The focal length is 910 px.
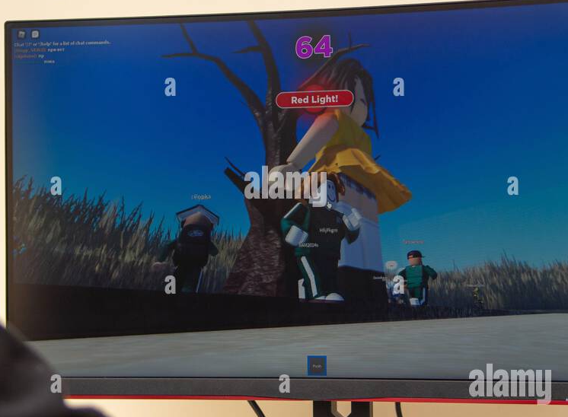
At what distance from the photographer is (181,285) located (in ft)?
3.70

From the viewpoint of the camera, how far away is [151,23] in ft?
3.76

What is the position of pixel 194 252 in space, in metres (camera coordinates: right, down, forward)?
(-0.11, 0.05, 1.12)

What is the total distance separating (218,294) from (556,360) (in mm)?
406

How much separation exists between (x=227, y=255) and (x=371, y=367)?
222mm

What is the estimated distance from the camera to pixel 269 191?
111cm

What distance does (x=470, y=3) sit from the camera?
1.07 metres

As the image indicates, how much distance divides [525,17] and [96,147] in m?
0.54

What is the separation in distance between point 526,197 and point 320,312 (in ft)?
0.91

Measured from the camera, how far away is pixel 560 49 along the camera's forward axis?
3.40 feet

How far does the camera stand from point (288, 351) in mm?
1085

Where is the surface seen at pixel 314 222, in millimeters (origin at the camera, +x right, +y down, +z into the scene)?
(37, 17, 1102)

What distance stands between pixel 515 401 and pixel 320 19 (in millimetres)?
504

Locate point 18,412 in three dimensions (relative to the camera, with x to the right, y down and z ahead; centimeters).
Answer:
(-11, 8, 38)

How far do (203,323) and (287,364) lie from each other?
0.12 m

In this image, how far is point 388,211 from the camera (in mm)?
1087

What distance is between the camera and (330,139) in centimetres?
110

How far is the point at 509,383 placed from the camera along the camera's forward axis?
3.36 ft
